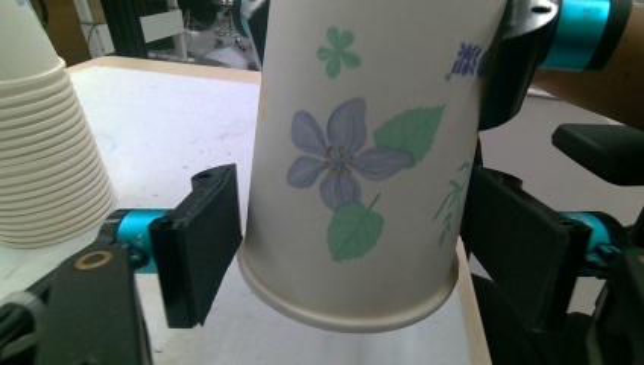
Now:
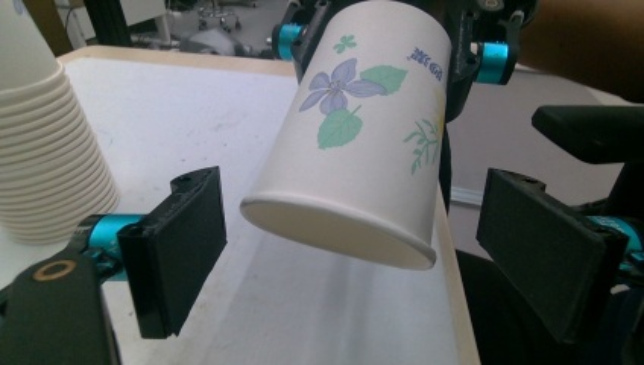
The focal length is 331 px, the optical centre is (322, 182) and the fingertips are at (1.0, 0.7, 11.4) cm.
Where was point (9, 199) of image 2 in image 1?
[2, 198]
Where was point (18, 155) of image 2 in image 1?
[10, 150]
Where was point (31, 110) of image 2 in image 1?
[26, 103]
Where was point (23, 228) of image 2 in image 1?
[11, 230]
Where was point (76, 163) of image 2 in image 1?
[73, 161]
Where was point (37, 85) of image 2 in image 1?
[35, 78]
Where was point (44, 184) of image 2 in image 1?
[38, 183]
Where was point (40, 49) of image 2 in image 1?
[40, 41]
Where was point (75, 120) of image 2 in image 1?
[73, 118]
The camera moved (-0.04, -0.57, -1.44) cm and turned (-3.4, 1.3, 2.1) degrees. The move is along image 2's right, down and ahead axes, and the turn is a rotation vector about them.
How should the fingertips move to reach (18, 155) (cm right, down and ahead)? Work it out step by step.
In image 1: (10, 150)
Lens distortion: small
Without the rotation = (10, 150) rotated by (3.4, -1.3, -2.1) degrees = (-8, 141)
Shift in x = -8 - 18 = -26 px
Pixels from centre = -8 - 322 = -330 px
Depth = (focal length * move right - pixels from centre * move ahead) / shift = (331 * (-0.04) - (-330) * (-1.44)) / (-26) = (-13.24 - 475.2) / (-26) = -488.44 / (-26) = 18.8 cm
Right of the camera = (x - centre x) * depth / focal length = (18 - 322) * 18.8 / 331 = -17.3 cm
Down from the camera = (y - centre y) * depth / focal length = (155 - 182) * 18.8 / 331 = -1.5 cm
Offset = (right, down, depth) - fingertips = (-17.3, -1.5, 18.8) - (1.0, 0.7, 11.4) = (-18.3, -2.2, 7.4) cm
Between the fingers? no
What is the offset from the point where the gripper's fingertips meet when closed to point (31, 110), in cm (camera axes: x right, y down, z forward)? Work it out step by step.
In image 1: (26, 103)
Lens distortion: small
Without the rotation = (26, 103) rotated by (3.4, -1.3, -2.1) degrees = (4, 92)
Shift in x = 4 - 31 = -27 px
Pixels from centre = 4 - 322 = -318 px
Depth = (focal length * move right - pixels from centre * move ahead) / shift = (331 * (-0.04) - (-318) * (-1.44)) / (-27) = (-13.24 - 457.92) / (-27) = -471.16 / (-27) = 17.5 cm
Right of the camera: about -15.6 cm
Down from the camera: about -3.8 cm
Offset = (right, down, depth) - fingertips = (-15.6, -3.8, 17.5) - (1.0, 0.7, 11.4) = (-16.6, -4.5, 6.1) cm
Between the fingers? no
